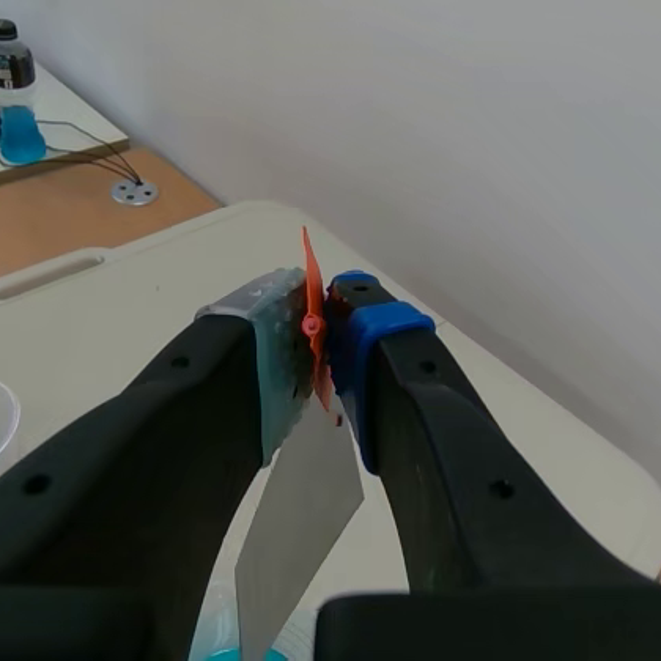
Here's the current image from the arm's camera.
Which side edge of the image is the blue solution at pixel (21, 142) close to, right or left?
=> Left.
Were the photo reflected across its vertical midline, where would the bottle at pixel (7, 59) end up, right or left?
=> Right.
